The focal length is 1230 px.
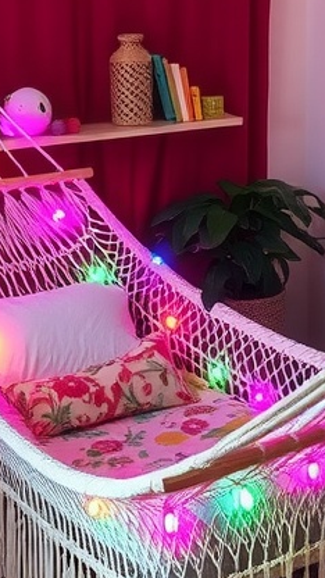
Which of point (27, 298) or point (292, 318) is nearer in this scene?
point (27, 298)

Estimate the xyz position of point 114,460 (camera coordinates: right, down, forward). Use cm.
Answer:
(-11, 39, 283)

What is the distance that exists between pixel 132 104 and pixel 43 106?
0.28 metres

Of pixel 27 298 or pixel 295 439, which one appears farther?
pixel 27 298

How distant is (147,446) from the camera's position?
2901 millimetres

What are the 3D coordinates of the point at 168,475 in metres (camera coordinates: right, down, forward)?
(0.01, 0.31, 2.06)

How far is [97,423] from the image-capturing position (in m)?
3.04

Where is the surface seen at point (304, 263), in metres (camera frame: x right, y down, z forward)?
(0.48, -0.09, 4.11)

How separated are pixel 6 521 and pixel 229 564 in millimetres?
724

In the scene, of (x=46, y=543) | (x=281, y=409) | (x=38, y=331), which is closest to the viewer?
(x=281, y=409)

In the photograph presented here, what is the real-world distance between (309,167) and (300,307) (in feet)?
1.56

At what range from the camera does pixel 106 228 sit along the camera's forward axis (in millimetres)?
3495

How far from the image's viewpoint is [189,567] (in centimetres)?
225

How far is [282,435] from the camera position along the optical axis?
2.11 m

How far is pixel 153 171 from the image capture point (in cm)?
373

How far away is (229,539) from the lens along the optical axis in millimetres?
2275

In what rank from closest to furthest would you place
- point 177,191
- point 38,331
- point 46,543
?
point 46,543
point 38,331
point 177,191

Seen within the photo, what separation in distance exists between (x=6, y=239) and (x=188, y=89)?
70cm

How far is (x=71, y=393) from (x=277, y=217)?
3.05 feet

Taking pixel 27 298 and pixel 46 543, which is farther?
pixel 27 298

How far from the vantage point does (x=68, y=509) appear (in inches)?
97.5

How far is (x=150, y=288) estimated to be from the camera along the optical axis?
11.3 ft

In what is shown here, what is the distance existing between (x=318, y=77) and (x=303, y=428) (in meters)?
2.06
